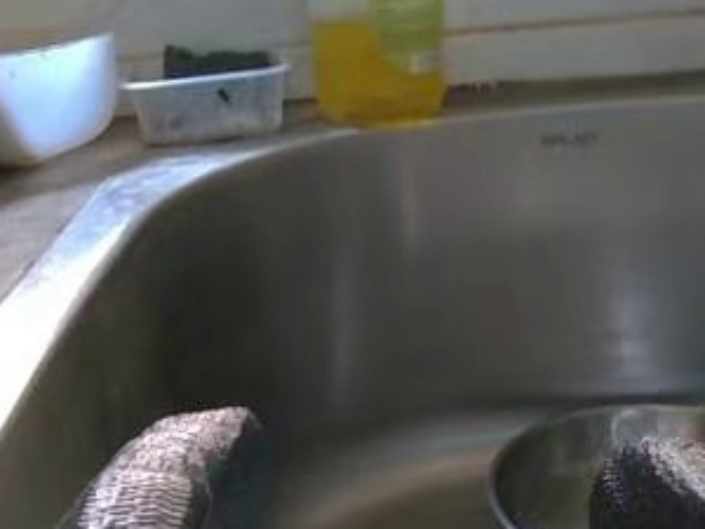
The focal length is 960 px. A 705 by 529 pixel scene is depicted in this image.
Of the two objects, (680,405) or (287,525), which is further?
(680,405)

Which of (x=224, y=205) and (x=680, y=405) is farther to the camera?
(x=680, y=405)

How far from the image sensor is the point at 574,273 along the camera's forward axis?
53.5 centimetres

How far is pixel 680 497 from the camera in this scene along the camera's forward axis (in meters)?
0.084

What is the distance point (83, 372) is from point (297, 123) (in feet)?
0.855

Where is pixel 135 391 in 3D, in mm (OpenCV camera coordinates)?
(-76, 45, 333)

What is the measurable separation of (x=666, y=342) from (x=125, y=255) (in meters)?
0.327

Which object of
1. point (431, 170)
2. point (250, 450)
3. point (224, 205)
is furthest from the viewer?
point (431, 170)

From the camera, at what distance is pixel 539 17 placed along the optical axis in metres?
0.558

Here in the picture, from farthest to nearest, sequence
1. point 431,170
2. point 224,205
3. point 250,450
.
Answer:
point 431,170 > point 224,205 > point 250,450

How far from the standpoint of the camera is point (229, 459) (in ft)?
0.287

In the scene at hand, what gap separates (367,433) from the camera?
0.508m

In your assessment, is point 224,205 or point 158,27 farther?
point 158,27

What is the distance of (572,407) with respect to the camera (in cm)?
54.8

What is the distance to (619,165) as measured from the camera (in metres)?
0.521

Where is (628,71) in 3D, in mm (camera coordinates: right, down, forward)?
(162, -112, 566)

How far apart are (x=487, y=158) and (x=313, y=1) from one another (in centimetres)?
12.2

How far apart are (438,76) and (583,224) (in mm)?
114

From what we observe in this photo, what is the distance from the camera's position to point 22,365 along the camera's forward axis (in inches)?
10.19

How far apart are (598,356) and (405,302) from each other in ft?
0.401

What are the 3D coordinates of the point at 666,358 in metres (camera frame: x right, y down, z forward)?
(0.183, 0.055, 0.545)

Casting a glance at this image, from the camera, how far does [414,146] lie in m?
0.508

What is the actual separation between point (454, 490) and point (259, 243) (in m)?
0.170
